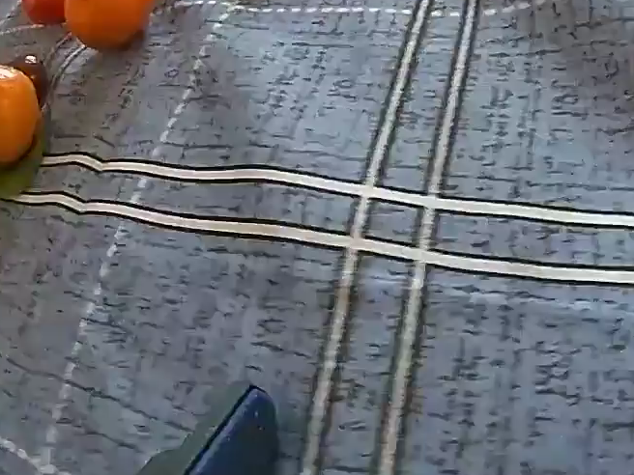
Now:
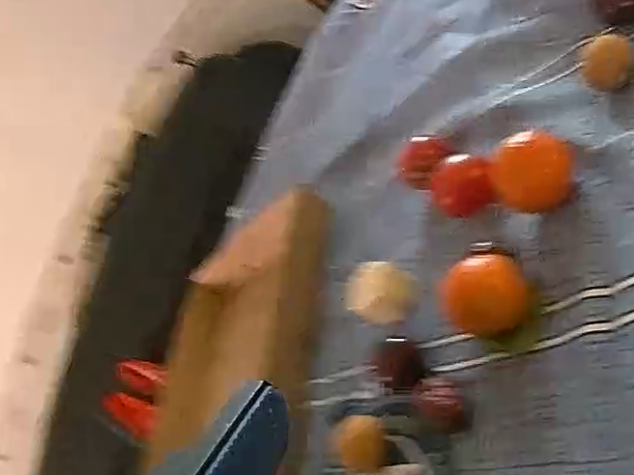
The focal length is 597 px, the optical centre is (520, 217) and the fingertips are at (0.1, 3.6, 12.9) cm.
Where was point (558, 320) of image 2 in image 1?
[44, 175]
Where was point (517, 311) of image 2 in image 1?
[14, 147]
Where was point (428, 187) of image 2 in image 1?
out of view
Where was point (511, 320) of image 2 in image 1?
[4, 154]
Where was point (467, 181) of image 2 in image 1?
out of view
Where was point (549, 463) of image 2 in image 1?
out of view
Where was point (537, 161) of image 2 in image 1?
out of view
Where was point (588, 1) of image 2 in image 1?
out of view
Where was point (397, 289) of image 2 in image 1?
out of view
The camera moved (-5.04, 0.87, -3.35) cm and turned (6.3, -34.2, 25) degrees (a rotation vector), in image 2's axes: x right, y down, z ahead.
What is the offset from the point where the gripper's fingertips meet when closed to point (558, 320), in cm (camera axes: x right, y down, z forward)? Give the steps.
Match in image 1: (44, 175)
Lens distortion: too large to triangulate
Estimated depth ≈ 23.7 cm
Right of the camera = (x − centre x) × depth ÷ focal length = (558 − 520) × 23.7 ÷ 597 = 1.5 cm
Down from the camera = (y − centre y) × depth ÷ focal length = (320 − 217) × 23.7 ÷ 597 = 4.1 cm
From the fingertips = (right, down, depth) − fingertips = (1.5, 4.1, 23.7) − (0.1, 3.6, 12.9) = (1.4, 0.5, 10.8) cm
Between the fingers? no
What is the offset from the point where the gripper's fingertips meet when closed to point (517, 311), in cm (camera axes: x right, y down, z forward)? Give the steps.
Match in image 1: (14, 147)
Lens distortion: too large to triangulate
Estimated depth ≈ 24.4 cm
Right of the camera = (x − centre x) × depth ÷ focal length = (517 − 520) × 24.4 ÷ 597 = -0.1 cm
Down from the camera = (y − centre y) × depth ÷ focal length = (311 − 217) × 24.4 ÷ 597 = 3.8 cm
From the fingertips = (right, down, depth) − fingertips = (-0.1, 3.8, 24.4) − (0.1, 3.6, 12.9) = (-0.2, 0.2, 11.5) cm
Between the fingers? no
